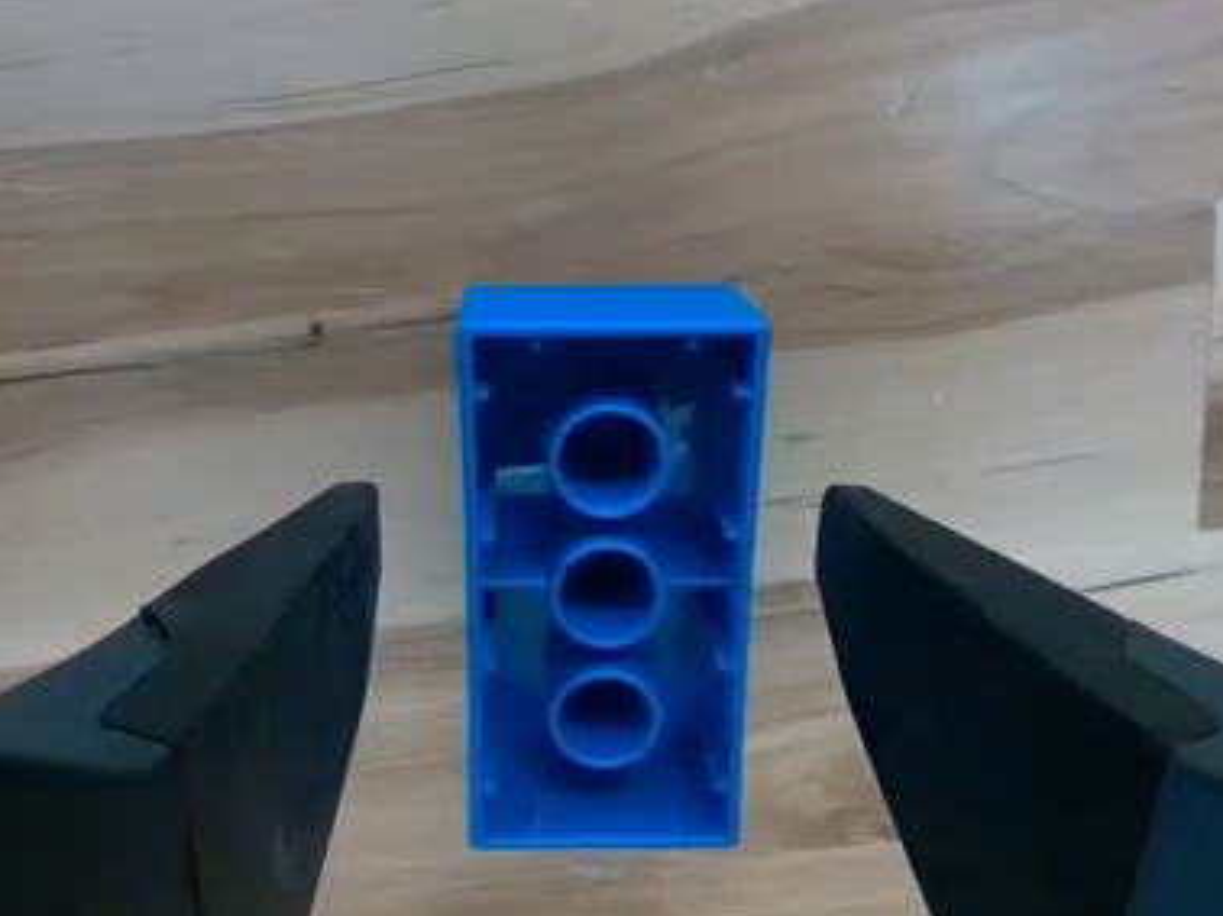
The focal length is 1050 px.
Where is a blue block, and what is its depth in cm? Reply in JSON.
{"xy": [613, 373], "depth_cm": 11.1}
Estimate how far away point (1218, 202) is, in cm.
12.7
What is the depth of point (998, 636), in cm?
7.4
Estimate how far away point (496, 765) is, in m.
0.121
